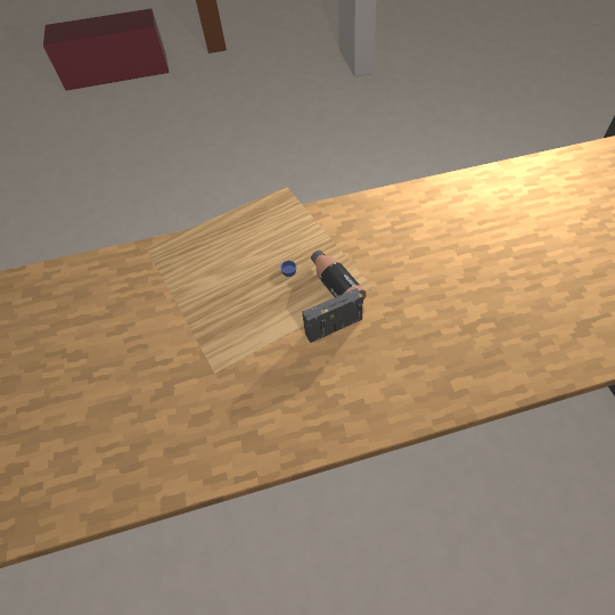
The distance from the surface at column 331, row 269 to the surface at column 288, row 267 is 123 millimetres.
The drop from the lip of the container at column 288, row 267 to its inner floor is 14 millimetres.
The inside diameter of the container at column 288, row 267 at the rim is 32 millimetres.
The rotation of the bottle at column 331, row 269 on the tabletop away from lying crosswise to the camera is 58 deg.
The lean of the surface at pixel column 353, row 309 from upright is 0 deg.
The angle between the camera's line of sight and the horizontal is 55 deg.
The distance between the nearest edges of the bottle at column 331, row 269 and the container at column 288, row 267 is 35 millimetres.
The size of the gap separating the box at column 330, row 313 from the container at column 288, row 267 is 146 millimetres.
